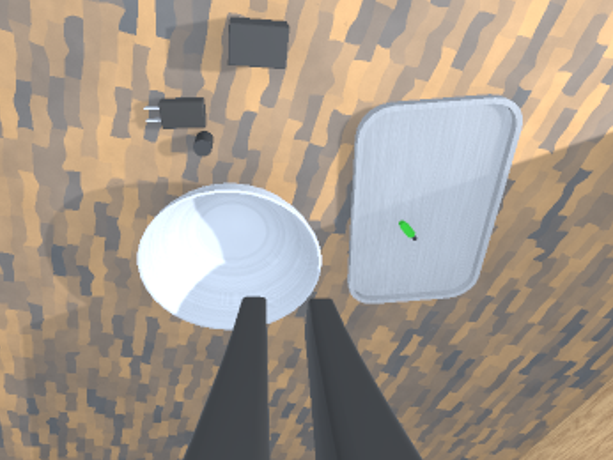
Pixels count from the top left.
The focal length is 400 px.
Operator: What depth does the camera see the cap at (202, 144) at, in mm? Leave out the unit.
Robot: 397
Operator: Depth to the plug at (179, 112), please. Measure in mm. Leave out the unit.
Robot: 382
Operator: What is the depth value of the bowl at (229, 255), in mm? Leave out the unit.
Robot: 512
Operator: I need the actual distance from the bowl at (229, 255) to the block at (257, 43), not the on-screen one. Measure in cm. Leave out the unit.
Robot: 26.7
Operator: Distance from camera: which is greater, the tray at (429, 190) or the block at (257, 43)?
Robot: tray
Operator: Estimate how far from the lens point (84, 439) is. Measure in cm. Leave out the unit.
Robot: 73.2
